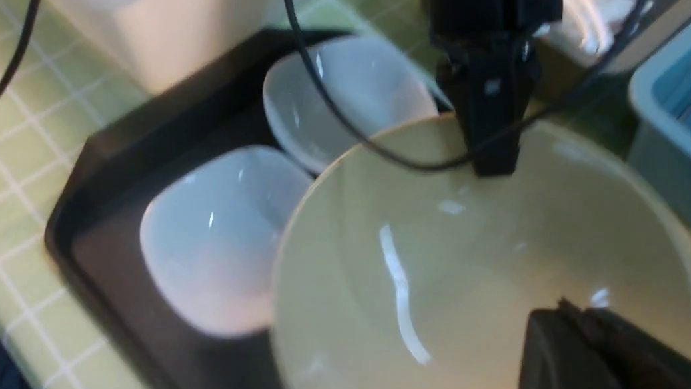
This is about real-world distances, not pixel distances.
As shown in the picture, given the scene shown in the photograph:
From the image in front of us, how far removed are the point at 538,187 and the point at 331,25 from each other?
0.269 metres

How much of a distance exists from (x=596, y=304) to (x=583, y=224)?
0.146 ft

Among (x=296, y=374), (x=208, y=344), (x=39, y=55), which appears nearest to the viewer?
(x=296, y=374)

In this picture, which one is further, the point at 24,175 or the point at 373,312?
the point at 24,175

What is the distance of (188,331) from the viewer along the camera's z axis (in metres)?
0.401

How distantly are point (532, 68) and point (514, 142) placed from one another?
0.039 m

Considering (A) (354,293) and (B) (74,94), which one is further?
(B) (74,94)

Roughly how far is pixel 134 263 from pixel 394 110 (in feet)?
0.735

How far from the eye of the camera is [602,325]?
9.9 centimetres

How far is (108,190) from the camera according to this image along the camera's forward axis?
0.444m

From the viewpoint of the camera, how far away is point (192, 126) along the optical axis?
0.470m

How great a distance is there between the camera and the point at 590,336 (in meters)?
0.096

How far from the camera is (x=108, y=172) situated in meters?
0.437

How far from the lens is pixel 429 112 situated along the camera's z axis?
46.4cm

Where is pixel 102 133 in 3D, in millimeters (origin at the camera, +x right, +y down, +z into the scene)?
(-177, -45, 444)

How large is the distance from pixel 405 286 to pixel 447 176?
7.1 cm

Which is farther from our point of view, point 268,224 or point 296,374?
point 268,224

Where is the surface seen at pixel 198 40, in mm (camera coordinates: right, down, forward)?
(-113, -118, 465)

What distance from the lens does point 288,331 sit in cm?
31.3

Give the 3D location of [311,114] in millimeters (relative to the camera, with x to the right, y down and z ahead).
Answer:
(-27, -64, 486)

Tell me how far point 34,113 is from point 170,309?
21.6cm

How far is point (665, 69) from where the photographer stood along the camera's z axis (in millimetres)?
401

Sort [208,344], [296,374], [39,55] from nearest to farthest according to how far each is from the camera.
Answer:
[296,374] → [208,344] → [39,55]
